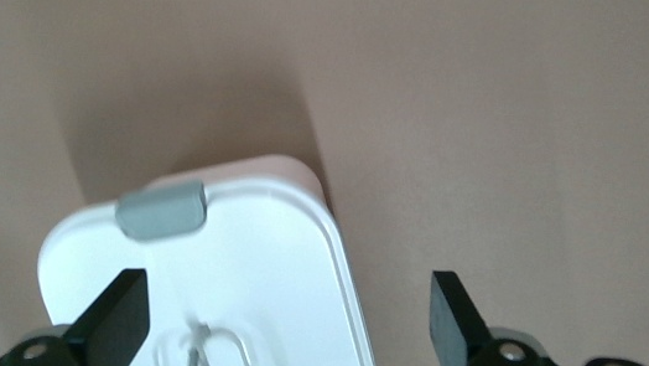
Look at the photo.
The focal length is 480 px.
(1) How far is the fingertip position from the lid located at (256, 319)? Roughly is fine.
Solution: 0.22 m.
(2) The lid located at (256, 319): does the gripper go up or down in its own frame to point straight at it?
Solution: Down.
